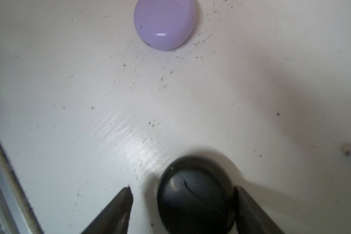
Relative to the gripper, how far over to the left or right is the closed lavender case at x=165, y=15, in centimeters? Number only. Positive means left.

1.1

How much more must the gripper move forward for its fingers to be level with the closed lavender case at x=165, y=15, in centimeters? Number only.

6.4

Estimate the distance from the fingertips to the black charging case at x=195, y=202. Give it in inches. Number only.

0.5

